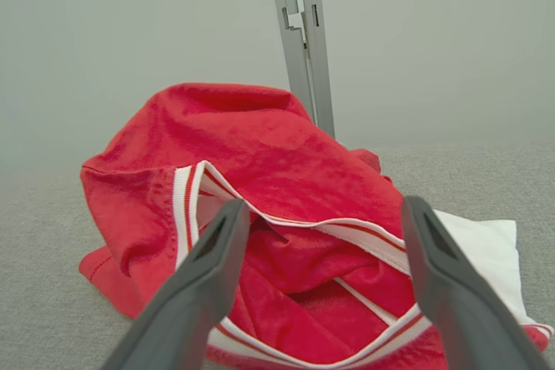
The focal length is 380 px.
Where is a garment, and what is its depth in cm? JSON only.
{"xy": [329, 340], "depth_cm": 20.9}
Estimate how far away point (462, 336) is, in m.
0.072
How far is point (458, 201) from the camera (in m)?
0.321
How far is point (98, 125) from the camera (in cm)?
82.3
